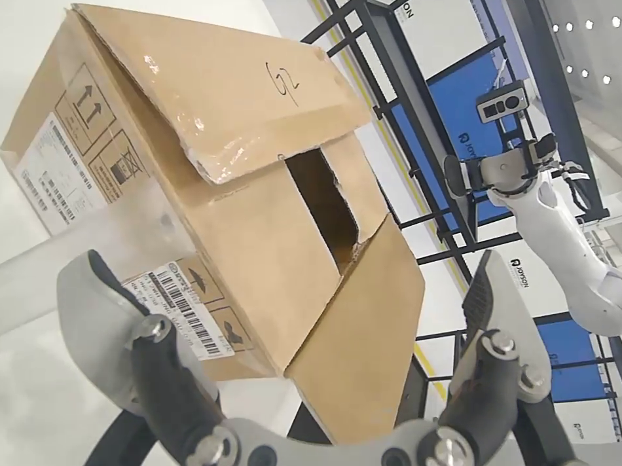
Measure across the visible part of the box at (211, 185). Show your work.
Physical span ~ 43.3 cm
Opposite edges: (27, 91), (422, 293)
Span in the image = sqrt((422 - 27)**2 + (293 - 91)**2) = 444 px
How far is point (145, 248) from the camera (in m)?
0.191
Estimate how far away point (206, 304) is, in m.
0.195
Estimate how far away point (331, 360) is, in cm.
24.3
